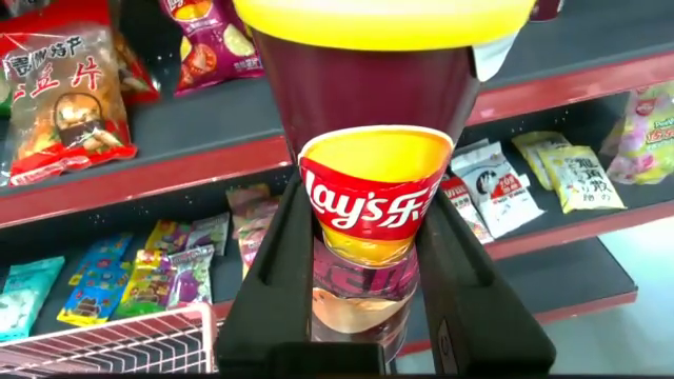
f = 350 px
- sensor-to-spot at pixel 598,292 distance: 107.3 cm
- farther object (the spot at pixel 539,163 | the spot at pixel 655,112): the spot at pixel 539,163
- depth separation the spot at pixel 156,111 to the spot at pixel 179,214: 38.2 cm
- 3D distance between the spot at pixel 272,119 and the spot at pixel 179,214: 59.6 cm
